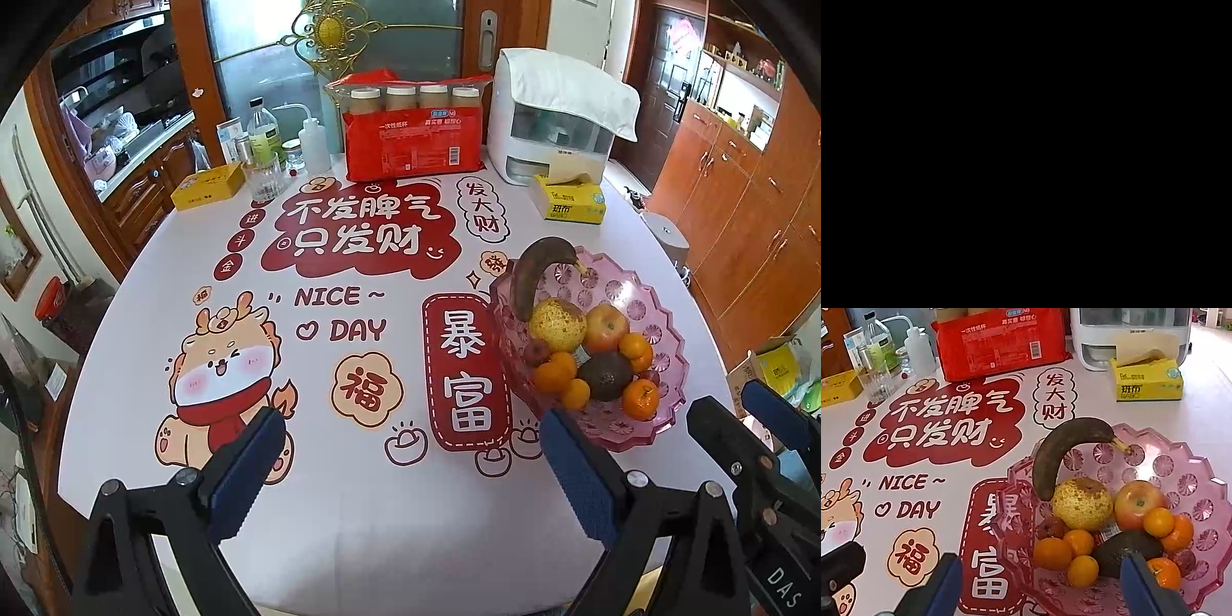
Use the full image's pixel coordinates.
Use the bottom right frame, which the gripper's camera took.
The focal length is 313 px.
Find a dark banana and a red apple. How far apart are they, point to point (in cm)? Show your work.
Dark banana: at (1066, 448), depth ~ 38.4 cm
Red apple: at (1138, 504), depth ~ 34.8 cm
Difference across the image ~ 10.5 cm
Depth difference = 38.4 - 34.8 = 3.6 cm
Total distance = sqrt(difference across the image**2 + depth difference**2) = sqrt(10.5**2 + 3.6**2) = 11.1 cm
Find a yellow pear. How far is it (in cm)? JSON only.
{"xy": [1081, 504], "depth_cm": 34.7}
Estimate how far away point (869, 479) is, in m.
0.505
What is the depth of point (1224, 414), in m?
0.523
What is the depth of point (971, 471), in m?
0.490
